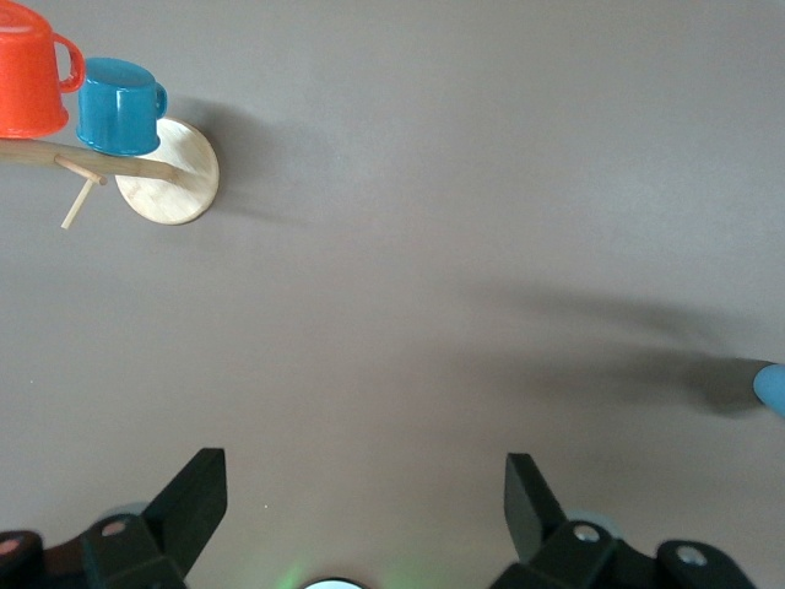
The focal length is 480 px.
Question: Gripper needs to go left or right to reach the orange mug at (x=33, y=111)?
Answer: left

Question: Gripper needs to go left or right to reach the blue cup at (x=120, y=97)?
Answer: left

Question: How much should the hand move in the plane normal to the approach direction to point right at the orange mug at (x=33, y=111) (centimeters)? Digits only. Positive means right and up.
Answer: (-24.9, 18.1)

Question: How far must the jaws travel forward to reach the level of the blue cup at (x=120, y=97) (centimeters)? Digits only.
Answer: 29.3

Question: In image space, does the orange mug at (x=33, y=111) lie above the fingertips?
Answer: yes

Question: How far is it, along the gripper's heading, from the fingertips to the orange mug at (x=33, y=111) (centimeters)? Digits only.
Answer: 18.9

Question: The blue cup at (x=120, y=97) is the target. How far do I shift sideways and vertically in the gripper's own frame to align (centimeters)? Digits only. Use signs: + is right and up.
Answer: (-24.6, 22.5)

